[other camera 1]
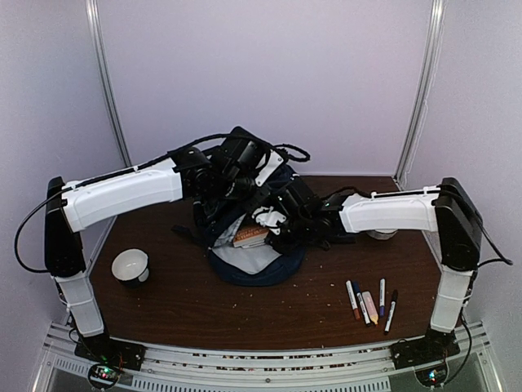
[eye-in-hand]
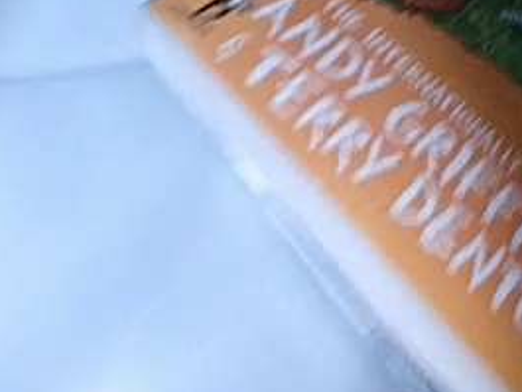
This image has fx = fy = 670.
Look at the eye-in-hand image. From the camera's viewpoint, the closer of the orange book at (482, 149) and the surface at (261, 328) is the orange book at (482, 149).
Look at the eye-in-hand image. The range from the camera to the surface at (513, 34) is 5.6 in.
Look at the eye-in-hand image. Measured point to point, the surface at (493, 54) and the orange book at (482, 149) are 0.9 in apart.
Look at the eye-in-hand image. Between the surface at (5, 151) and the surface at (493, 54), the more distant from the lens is the surface at (5, 151).
